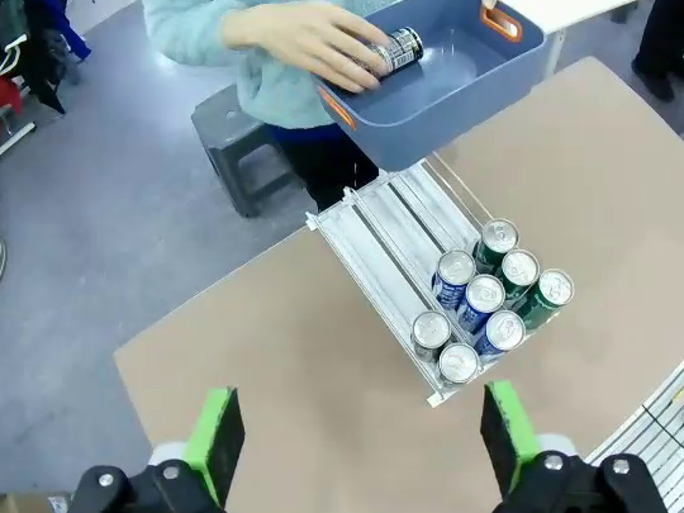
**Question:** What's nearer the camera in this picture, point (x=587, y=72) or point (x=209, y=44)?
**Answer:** point (x=209, y=44)

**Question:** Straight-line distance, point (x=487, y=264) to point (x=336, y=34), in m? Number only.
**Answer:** 0.374

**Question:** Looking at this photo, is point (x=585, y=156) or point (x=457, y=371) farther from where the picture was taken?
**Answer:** point (x=585, y=156)

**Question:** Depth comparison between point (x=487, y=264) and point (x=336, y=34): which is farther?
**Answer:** point (x=487, y=264)

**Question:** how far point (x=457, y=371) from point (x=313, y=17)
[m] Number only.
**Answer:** 0.475

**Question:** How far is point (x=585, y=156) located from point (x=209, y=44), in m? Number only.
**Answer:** 0.691

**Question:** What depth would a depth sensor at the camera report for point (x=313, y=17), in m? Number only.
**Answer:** 0.495

